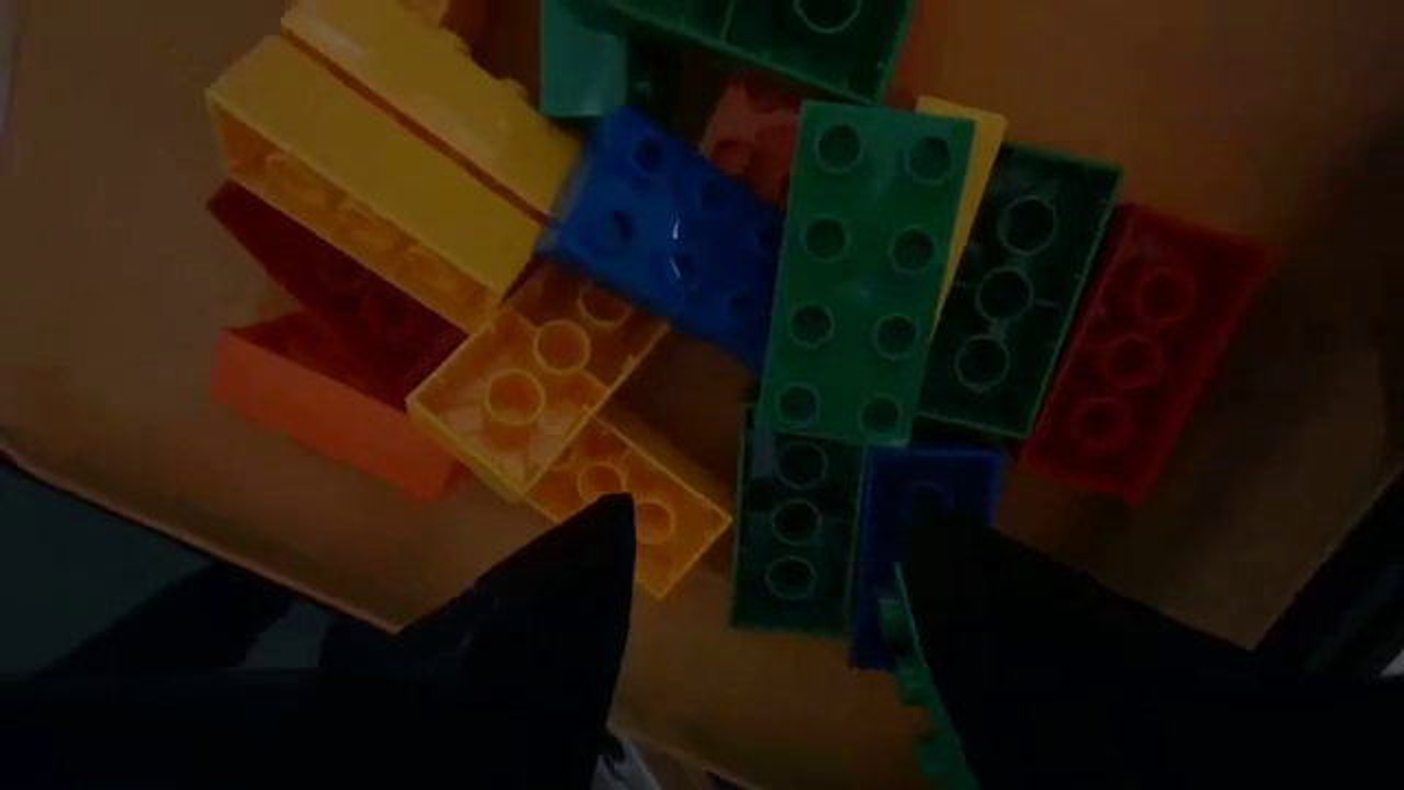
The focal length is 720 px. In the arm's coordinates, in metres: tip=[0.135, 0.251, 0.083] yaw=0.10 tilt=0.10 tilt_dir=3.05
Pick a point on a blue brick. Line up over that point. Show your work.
Blue brick: at (661, 229)
Going straight down, the gripper lands at: (778, 428)
Error right in the picture ≈ -0.025 m
Error up in the picture ≈ 0.038 m
Picture right, in the arm's axes = (cos(yaw), sin(yaw)) = (cos(0.10), sin(0.10)) = (0.995, 0.100)
Picture up, in the arm's axes = (-sin(yaw), cos(yaw)) = (-0.100, 0.995)
Move = error right × picture right + error up × picture up = -0.025 × (0.995, 0.100) + 0.038 × (-0.100, 0.995) = (-0.029, 0.035) m
New position = tip + move = (0.135, 0.251) + (-0.029, 0.035) = (0.106, 0.286) m
Distance to move = √((-0.029)² + 0.035²) = 0.045 m
Already lined up (within 0.02 m)? 0.045 ≥ 0.02, so no
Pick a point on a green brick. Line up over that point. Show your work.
Green brick: at (880, 156)
Going straight down, the gripper lands at: (778, 428)
Error right in the picture ≈ 0.016 m
Error up in the picture ≈ 0.052 m
Picture right, in the arm's axes = (cos(yaw), sin(yaw)) = (cos(0.10), sin(0.10)) = (0.995, 0.100)
Picture up, in the arm's axes = (-sin(yaw), cos(yaw)) = (-0.100, 0.995)
Move = error right × picture right + error up × picture up = 0.016 × (0.995, 0.100) + 0.052 × (-0.100, 0.995) = (0.011, 0.053) m
New position = tip + move = (0.135, 0.251) + (0.011, 0.053) = (0.146, 0.304) m
Distance to move = √(0.011² + 0.053²) = 0.054 m
Already lined up (within 0.02 m)? 0.054 ≥ 0.02, so no
